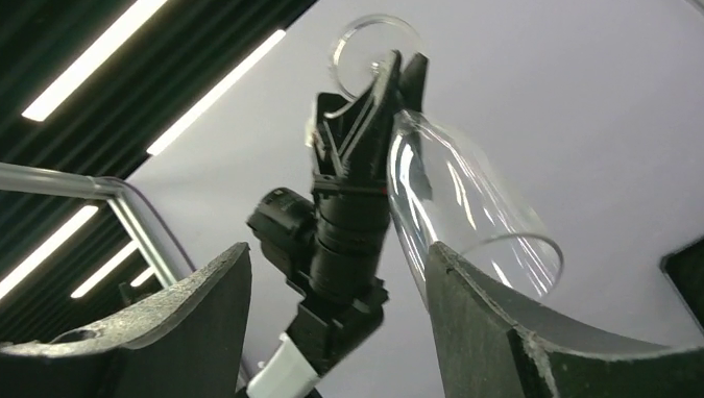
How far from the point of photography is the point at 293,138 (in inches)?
33.75

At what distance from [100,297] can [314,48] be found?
4.195m

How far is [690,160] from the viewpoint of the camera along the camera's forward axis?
2.339 feet

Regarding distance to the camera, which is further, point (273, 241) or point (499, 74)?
point (499, 74)

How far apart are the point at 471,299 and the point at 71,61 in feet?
7.634

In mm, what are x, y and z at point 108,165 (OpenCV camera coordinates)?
(-1465, -204, 2676)

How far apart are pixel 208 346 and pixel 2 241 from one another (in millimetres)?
3312

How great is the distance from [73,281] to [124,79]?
7.255 ft

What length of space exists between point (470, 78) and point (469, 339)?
75.9cm

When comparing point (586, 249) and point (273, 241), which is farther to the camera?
point (586, 249)

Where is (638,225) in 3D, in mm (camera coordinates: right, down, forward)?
(458, 43, 724)

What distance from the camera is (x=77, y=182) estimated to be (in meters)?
0.808

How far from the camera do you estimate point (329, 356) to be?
411 mm

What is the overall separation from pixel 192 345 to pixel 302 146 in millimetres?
778

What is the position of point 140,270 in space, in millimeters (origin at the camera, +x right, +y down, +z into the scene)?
(-2034, 686, 4271)

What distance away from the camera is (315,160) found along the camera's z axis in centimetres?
34.9

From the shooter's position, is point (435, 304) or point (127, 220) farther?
point (127, 220)

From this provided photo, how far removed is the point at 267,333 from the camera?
0.844 meters

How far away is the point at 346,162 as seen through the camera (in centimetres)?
29.4

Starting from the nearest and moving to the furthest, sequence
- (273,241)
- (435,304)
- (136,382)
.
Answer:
(136,382) < (435,304) < (273,241)

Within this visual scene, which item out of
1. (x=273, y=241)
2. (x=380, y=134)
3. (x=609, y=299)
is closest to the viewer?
(x=380, y=134)

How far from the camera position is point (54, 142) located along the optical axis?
225.0cm

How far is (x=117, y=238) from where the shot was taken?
357.0 cm
